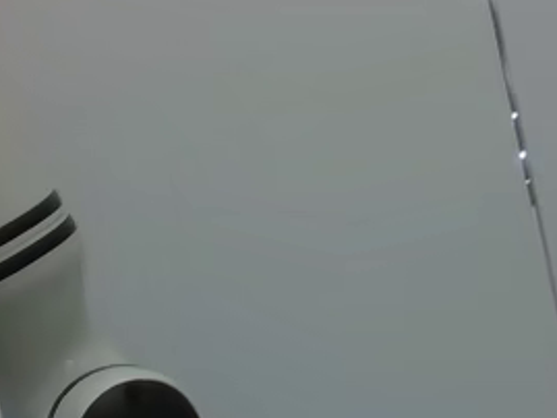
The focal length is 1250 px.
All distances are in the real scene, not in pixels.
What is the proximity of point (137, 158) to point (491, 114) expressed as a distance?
0.243m

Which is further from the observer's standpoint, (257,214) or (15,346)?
(257,214)

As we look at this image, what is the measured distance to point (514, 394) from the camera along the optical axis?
833 mm

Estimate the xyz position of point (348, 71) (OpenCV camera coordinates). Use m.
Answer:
(0.048, -0.094, 0.860)

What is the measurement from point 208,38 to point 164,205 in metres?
0.118

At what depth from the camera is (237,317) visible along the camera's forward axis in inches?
33.12

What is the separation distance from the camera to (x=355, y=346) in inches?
32.97

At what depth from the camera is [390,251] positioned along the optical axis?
84.5 centimetres

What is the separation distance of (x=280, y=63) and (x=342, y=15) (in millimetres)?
54

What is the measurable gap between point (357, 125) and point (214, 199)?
0.110 metres

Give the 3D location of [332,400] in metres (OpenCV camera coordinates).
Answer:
(0.036, 0.128, 0.833)

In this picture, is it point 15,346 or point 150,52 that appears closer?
point 15,346

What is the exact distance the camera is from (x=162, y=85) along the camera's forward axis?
86.1cm

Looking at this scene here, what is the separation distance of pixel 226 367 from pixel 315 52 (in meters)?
0.223

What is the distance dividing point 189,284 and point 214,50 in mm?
160

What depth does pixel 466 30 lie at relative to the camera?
0.863m

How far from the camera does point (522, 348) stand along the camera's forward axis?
0.836m

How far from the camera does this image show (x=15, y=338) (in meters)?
0.522

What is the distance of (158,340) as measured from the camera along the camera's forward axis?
2.759ft

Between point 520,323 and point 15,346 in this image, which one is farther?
point 520,323

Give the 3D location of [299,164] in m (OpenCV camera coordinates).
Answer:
(0.014, -0.030, 0.853)
